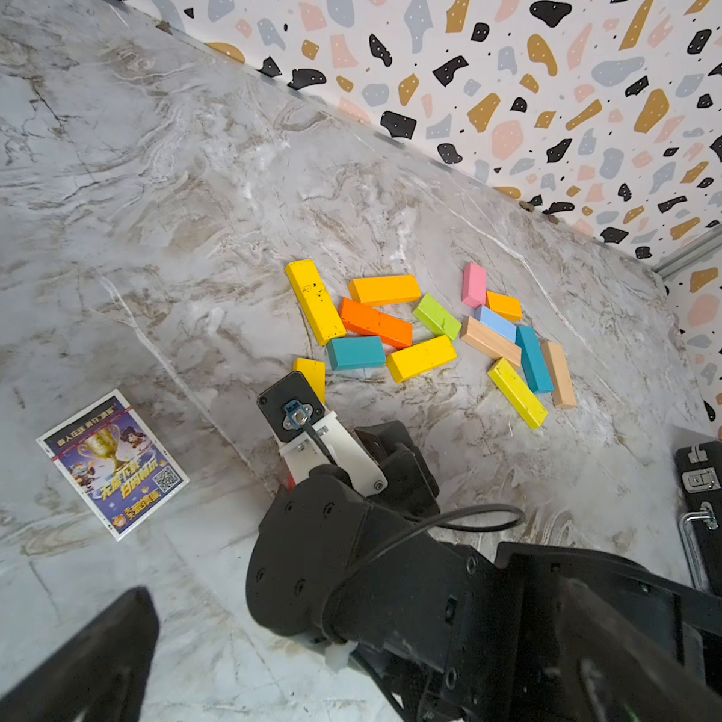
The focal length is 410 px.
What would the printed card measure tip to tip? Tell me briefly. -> close to 3.4in
